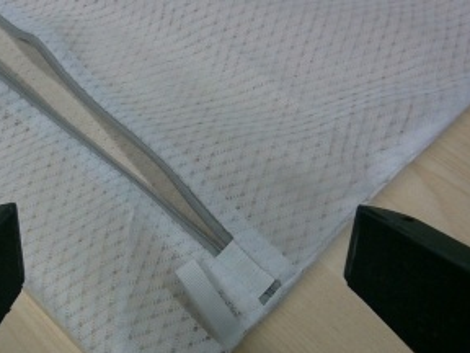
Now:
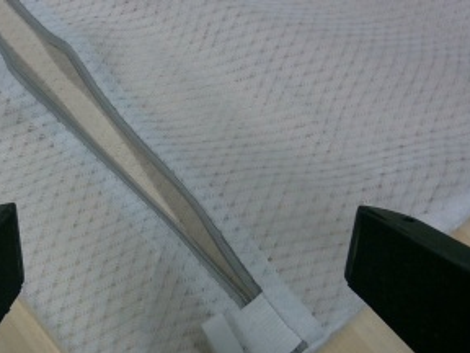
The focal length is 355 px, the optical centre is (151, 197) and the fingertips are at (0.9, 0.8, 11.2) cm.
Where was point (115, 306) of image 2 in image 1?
[94, 265]
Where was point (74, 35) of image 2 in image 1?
[41, 28]
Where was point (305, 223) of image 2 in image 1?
[267, 170]
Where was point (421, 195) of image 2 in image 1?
[376, 133]
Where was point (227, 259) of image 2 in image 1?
[197, 212]
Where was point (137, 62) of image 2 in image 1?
[102, 47]
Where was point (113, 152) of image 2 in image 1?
[85, 130]
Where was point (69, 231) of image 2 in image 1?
[48, 203]
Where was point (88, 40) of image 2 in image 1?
[54, 31]
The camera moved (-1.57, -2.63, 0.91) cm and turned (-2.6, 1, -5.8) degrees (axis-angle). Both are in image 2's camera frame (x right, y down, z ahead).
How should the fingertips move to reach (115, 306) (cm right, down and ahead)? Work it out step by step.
Match in image 1: (94, 265)
Lens distortion: small
Corrected for the turn = (94, 265) rotated by (2.6, -1, 5.8) degrees = (82, 242)
Shift in y = 242 - 306 = -64 px
Pixels from centre = 242 - 197 = 45 px
Depth = (focal length × move down - pixels from centre × move ahead) / shift = (355 × (-2.63) - 45 × 0.91) / (-64) = (-933.65 - 40.95) / (-64) = -974.6 / (-64) = 15.2 cm
Right of the camera = (x - centre x) × depth / focal length = (115 - 151) × 15.2 / 355 = -1.5 cm
Down from the camera = (y - centre y) × depth / focal length = (306 - 197) × 15.2 / 355 = 4.7 cm
From the fingertips = (right, down, depth) - fingertips = (-1.5, 4.7, 15.2) - (0.9, 0.8, 11.2) = (-2.4, 3.9, 4.0) cm
Between the fingers? no
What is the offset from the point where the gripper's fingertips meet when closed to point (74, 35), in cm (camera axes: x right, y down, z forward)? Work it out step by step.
Match in image 1: (41, 28)
Lens distortion: small
Corrected for the turn = (41, 28) rotated by (2.6, -1, 5.8) degrees = (50, -4)
Shift in y = -4 - 35 = -39 px
Pixels from centre = -4 - 197 = -201 px
Depth = (focal length × move down - pixels from centre × move ahead) / shift = (355 × (-2.63) - (-201) × 0.91) / (-39) = (-933.65 - (-182.91)) / (-39) = -750.74 / (-39) = 19.2 cm
Right of the camera = (x - centre x) × depth / focal length = (74 - 151) × 19.2 / 355 = -4.2 cm
Down from the camera = (y - centre y) × depth / focal length = (35 - 197) × 19.2 / 355 = -8.8 cm
From the fingertips = (right, down, depth) - fingertips = (-4.2, -8.8, 19.2) - (0.9, 0.8, 11.2) = (-5.1, -9.6, 8.0) cm
Between the fingers? no
